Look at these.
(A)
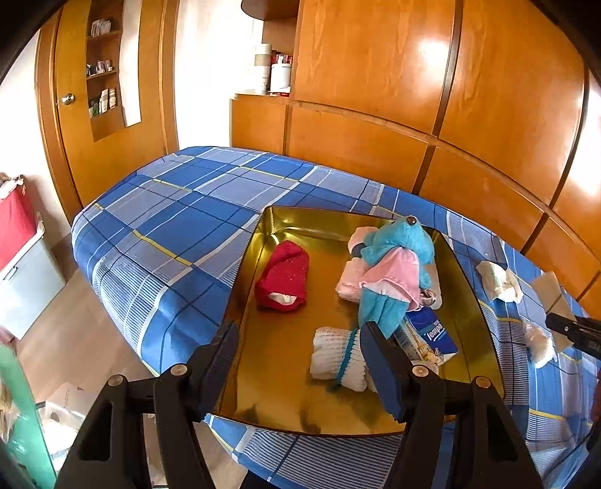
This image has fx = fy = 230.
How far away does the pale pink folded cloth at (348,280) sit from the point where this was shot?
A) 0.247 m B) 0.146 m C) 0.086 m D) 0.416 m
A)

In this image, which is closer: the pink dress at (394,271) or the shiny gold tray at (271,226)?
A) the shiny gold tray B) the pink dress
B)

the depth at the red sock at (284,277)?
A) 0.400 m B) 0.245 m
B)

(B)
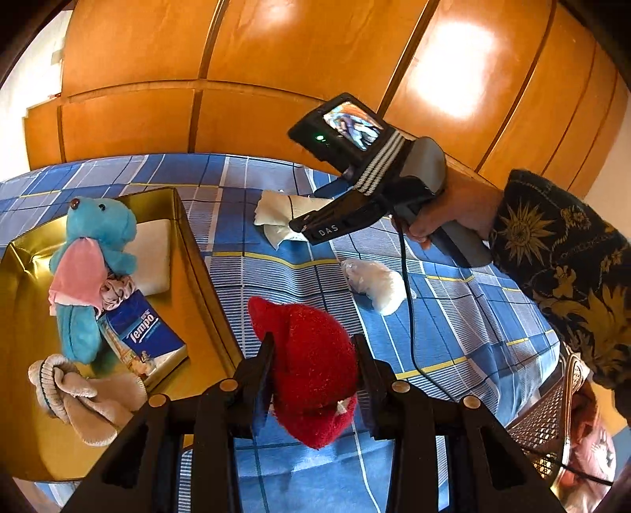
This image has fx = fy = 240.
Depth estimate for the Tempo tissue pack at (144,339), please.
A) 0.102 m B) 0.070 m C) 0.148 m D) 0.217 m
C)

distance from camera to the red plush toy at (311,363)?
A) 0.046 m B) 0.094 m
B)

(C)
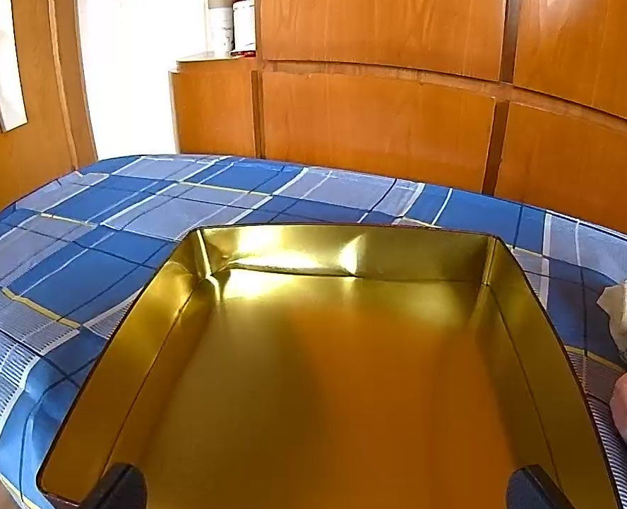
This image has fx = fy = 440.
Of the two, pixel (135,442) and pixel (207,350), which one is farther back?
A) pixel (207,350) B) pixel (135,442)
A)

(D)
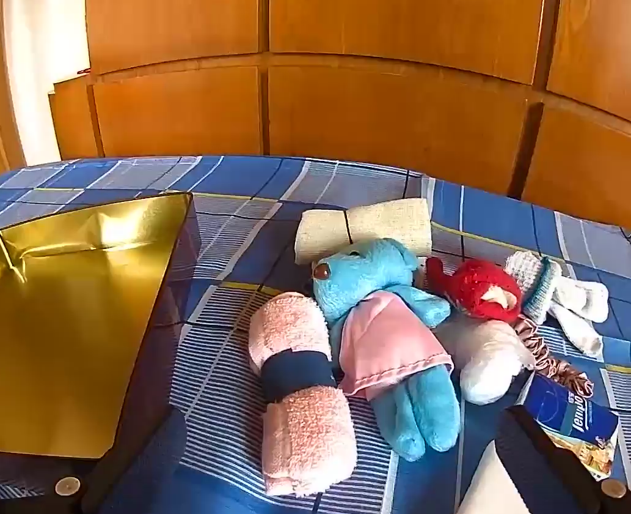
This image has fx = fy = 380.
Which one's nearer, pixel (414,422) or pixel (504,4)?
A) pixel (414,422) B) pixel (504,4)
A)

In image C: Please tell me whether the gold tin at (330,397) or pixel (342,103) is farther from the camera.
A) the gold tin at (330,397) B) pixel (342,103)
B)

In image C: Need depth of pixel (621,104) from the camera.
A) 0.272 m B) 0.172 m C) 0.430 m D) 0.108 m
C)

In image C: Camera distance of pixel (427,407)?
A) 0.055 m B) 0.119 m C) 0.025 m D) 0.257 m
D)

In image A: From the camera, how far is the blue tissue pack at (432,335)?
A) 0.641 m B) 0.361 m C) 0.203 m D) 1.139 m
C)

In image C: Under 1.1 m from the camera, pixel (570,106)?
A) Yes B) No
A)

